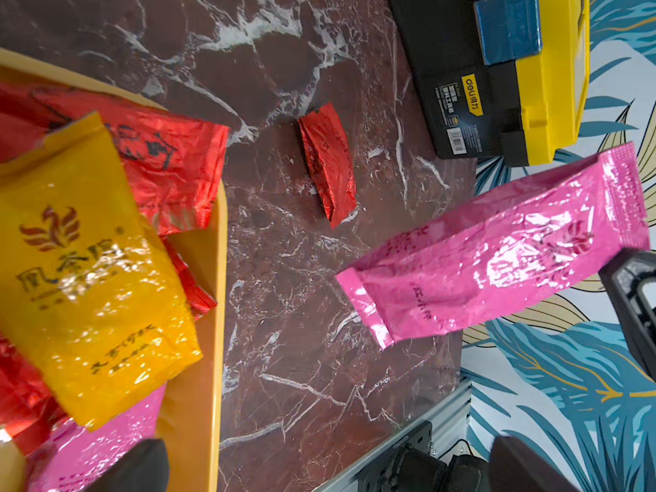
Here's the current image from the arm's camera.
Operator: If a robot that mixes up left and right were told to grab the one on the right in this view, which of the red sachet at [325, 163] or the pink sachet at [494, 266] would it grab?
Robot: the red sachet
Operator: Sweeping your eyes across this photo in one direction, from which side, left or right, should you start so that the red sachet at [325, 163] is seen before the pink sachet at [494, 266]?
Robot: left
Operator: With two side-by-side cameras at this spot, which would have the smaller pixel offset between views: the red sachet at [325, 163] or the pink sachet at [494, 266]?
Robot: the red sachet
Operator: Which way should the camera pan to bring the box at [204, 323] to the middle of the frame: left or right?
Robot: left
